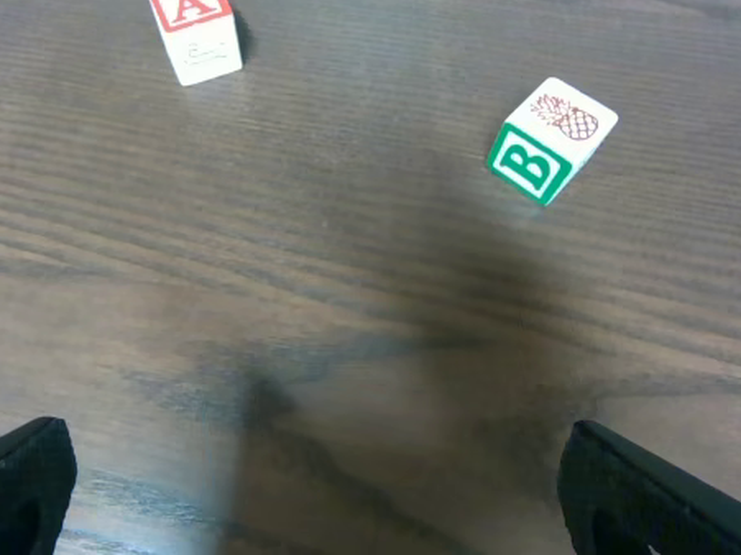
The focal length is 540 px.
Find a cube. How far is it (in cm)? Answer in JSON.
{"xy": [561, 122], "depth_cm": 19.2}
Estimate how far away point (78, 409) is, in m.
0.18
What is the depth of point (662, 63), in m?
0.24
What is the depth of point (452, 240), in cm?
20.7
